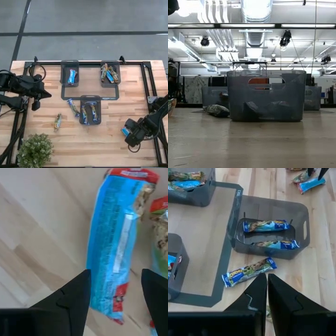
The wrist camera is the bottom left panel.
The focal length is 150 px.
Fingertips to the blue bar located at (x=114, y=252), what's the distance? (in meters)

It measures 0.02 m.

